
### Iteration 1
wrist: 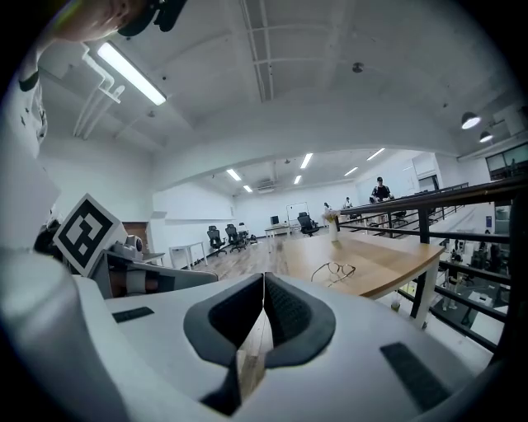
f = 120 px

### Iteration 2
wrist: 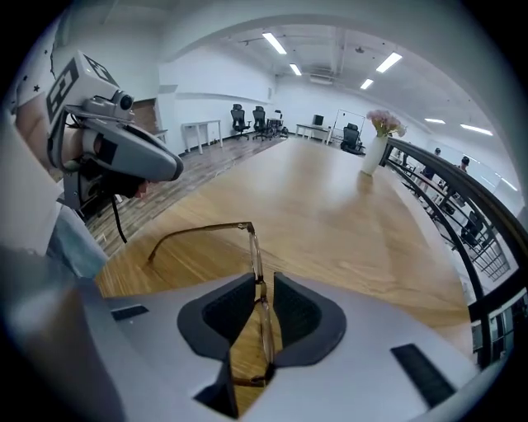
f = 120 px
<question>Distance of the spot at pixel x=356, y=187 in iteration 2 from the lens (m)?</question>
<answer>0.3 m.</answer>
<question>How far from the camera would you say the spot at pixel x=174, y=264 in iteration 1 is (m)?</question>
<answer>2.5 m.</answer>
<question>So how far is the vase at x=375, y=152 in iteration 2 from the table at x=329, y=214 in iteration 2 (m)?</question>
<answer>0.5 m.</answer>
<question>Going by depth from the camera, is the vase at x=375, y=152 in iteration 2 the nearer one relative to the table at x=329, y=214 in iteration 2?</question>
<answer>No.</answer>
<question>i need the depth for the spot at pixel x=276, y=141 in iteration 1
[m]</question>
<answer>2.0 m.</answer>
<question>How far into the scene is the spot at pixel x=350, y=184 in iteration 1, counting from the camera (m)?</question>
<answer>4.9 m.</answer>
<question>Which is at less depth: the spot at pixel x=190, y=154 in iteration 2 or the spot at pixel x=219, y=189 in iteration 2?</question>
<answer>The spot at pixel x=219, y=189 in iteration 2.</answer>
